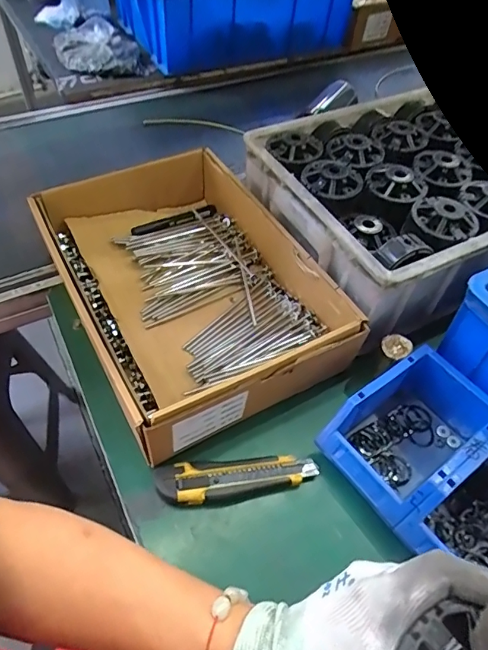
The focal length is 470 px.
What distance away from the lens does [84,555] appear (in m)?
0.286

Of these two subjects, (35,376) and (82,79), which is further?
(35,376)

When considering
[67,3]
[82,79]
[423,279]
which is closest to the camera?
[423,279]

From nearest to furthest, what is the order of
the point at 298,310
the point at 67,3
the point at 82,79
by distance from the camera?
the point at 298,310 < the point at 82,79 < the point at 67,3

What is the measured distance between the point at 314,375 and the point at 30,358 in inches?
36.16

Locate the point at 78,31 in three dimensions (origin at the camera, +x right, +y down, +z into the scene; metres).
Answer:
(-0.408, -0.721, 1.116)

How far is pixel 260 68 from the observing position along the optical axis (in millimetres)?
1129

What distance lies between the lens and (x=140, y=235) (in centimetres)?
62.9

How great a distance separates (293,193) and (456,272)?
0.211 meters

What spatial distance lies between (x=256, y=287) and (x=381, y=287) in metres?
0.180

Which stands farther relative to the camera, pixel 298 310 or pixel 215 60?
pixel 215 60

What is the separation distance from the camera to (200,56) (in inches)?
39.17

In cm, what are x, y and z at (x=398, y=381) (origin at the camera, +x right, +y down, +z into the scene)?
(16.2, 5.9, 49.7)

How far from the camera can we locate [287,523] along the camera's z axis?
18.75 inches

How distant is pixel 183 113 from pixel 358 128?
0.593m

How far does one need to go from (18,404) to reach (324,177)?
1.053m

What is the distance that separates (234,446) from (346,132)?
42.9cm

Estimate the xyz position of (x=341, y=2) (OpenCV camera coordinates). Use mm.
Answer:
(224, -739, 1057)

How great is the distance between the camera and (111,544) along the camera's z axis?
296 mm

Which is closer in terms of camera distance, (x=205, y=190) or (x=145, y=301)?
(x=145, y=301)

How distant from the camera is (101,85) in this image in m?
1.014

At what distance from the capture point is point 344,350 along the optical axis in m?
0.502

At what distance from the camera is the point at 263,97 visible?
3.946ft
